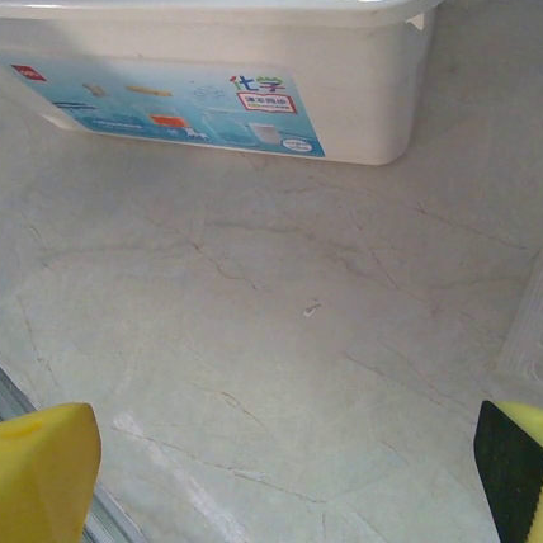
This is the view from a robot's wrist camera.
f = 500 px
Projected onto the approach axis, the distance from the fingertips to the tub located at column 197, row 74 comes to 18.2 centimetres.
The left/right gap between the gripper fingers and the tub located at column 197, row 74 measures 4.2 centimetres left.
